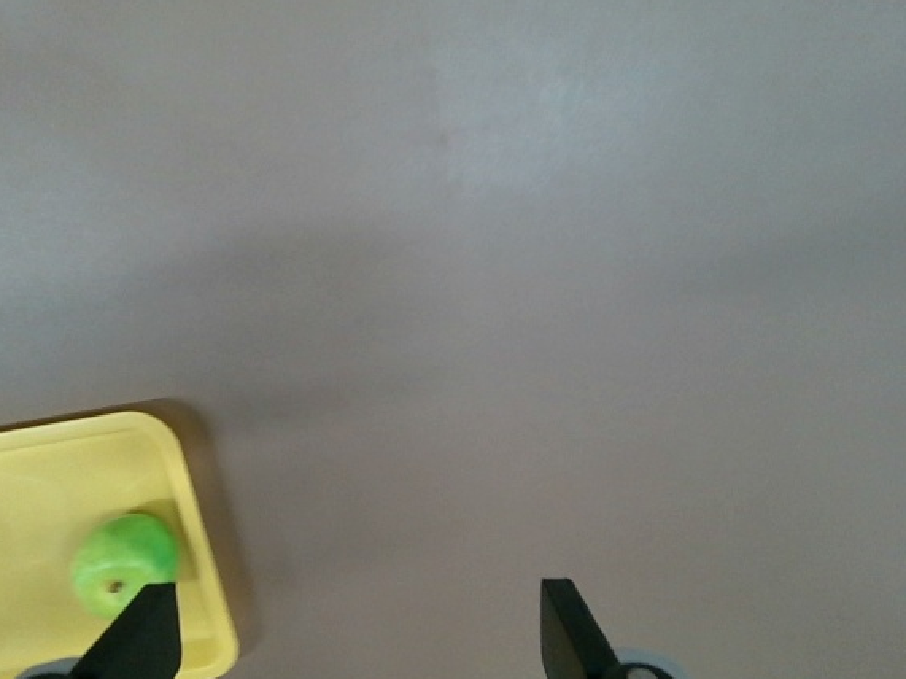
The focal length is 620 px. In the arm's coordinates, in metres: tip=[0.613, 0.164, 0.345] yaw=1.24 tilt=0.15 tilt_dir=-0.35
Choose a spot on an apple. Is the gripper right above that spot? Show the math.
Apple: at (131, 552)
Spot straight below the gripper: (383, 328)
Offset right in the image: about -0.198 m
Offset up in the image: about -0.161 m
Image right, in the arm's axes = (cos(yaw), sin(yaw)) = (cos(1.24), sin(1.24)) = (0.325, 0.946)
Image up, in the arm's axes = (-sin(yaw), cos(yaw)) = (-0.946, 0.325)
Move = offset right * image right + offset up * image up = -0.198 * (0.325, 0.946) + (-0.161) * (-0.946, 0.325) = (0.088, -0.240) m
Target = tip + move = (0.613, 0.164) + (0.088, -0.240) = (0.701, -0.076) m
Length of the move = sqrt(0.088^2 + (-0.240)^2) = 0.256 m
Lined up (within 0.02 m)? 0.256 >= 0.02, so no
